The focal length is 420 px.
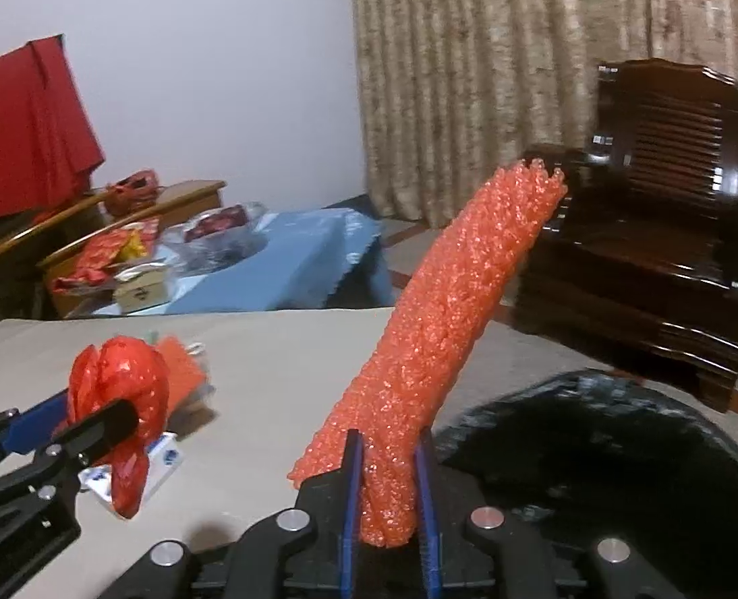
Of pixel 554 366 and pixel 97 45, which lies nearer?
pixel 554 366

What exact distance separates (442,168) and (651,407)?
7.148 feet

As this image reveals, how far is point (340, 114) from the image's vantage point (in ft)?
8.005

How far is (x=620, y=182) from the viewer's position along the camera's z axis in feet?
4.494

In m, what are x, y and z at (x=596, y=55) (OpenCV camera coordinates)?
(0.974, -1.105, 1.391)

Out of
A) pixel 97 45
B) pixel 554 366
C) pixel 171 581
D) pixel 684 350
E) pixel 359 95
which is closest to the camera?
pixel 171 581

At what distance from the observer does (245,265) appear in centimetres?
86.0

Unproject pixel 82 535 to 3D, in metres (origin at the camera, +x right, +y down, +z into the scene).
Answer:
(-0.292, 0.226, 0.290)

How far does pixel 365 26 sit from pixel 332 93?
518 mm

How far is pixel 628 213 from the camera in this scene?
1391 millimetres

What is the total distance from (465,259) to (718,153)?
5.424ft

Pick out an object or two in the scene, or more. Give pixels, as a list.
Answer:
- orange foam net (442, 333)

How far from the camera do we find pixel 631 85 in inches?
49.25

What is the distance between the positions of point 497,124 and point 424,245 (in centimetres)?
77.0

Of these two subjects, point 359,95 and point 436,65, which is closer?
point 436,65

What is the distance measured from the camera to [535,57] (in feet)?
5.457

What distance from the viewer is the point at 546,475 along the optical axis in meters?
0.351

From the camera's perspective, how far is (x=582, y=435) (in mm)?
325
